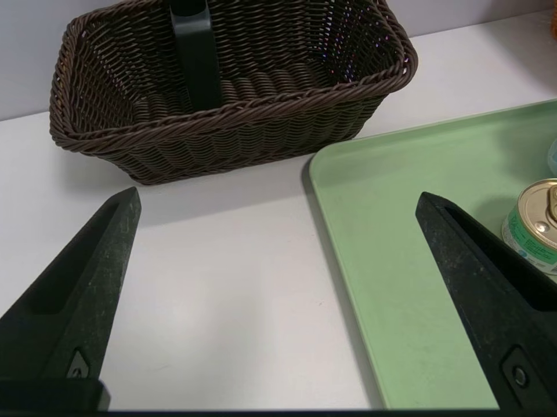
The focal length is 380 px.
Query: What is the Euclidean distance between the tray located at (x=429, y=174) and the black bottle located at (x=194, y=58)?
Result: 0.243 m.
Query: Can you tell how far the black bottle located at (x=194, y=58) is from the camera?
Result: 0.343 m.
Query: From this vantage point, how far off is the tray located at (x=429, y=174)?
Result: 0.355 m.
